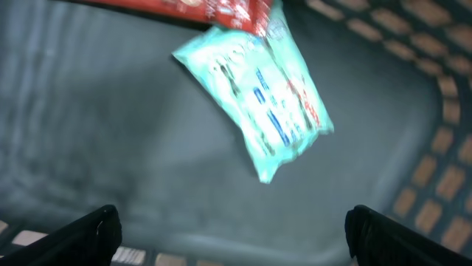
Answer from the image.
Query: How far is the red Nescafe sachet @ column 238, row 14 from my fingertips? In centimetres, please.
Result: ~12.0 cm.
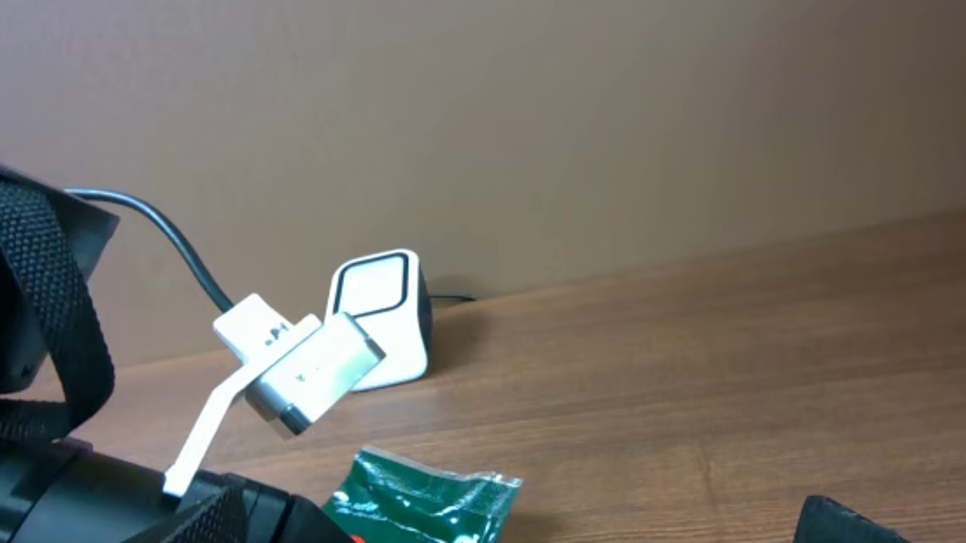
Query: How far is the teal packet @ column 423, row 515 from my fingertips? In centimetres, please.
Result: ~26.0 cm.
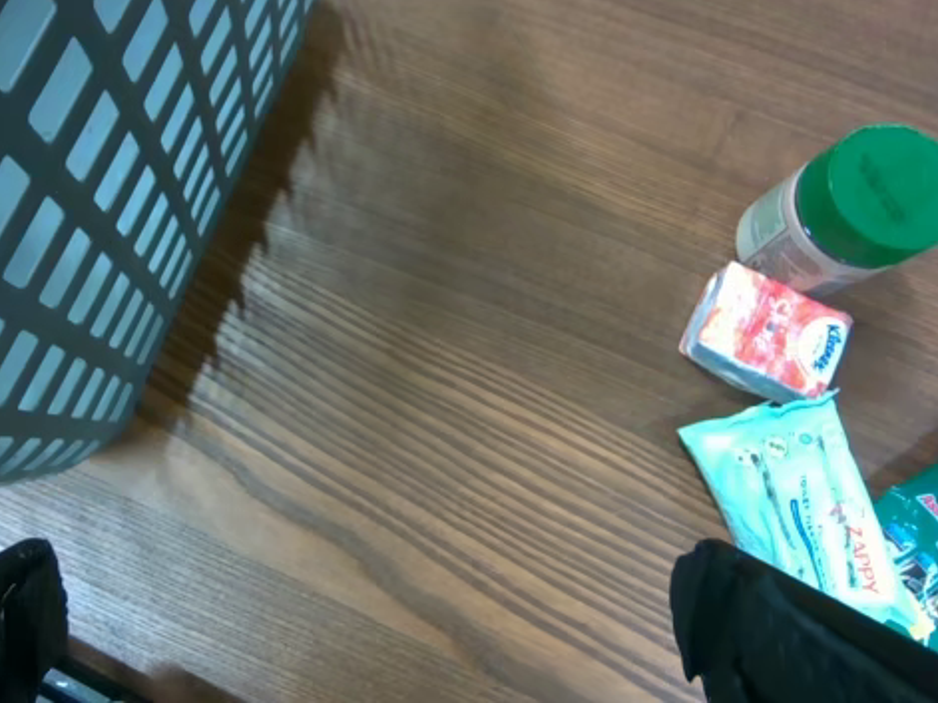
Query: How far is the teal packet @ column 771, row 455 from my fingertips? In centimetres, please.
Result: ~31.0 cm.
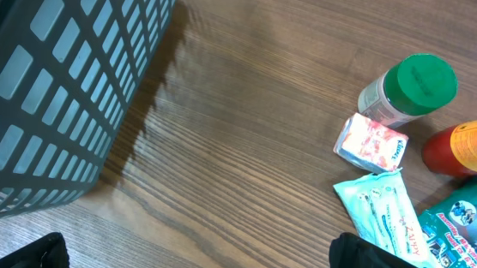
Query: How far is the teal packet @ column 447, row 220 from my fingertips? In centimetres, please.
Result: ~38.1 cm.
